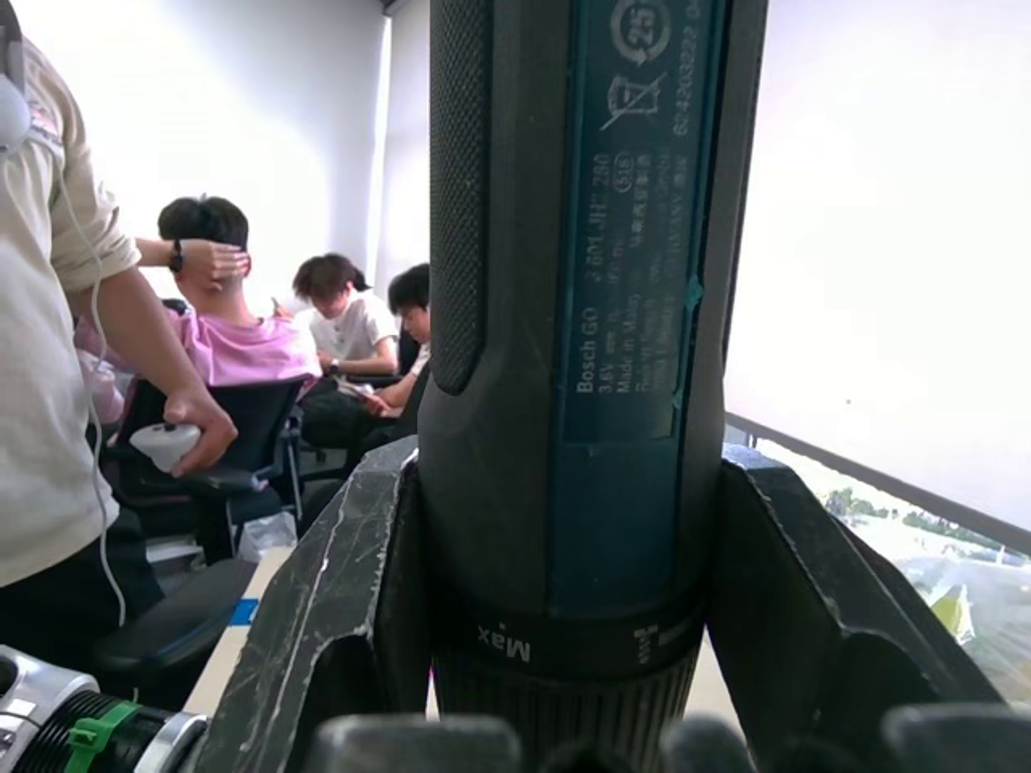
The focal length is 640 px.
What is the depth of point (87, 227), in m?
0.787
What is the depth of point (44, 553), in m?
0.709
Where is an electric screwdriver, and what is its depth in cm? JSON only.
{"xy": [592, 121], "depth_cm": 5.8}
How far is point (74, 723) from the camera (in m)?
0.282
